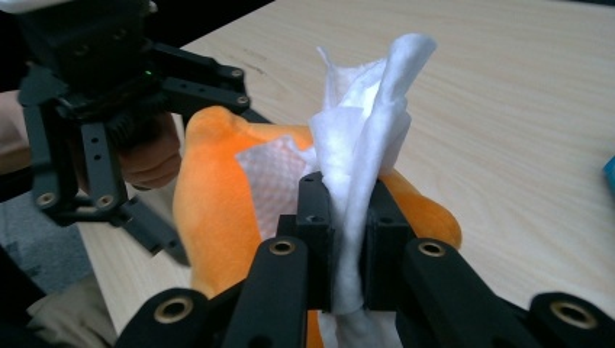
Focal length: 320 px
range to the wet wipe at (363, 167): 8.9 centimetres
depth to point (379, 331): 8.3 centimetres
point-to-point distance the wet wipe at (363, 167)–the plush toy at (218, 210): 5.2 centimetres
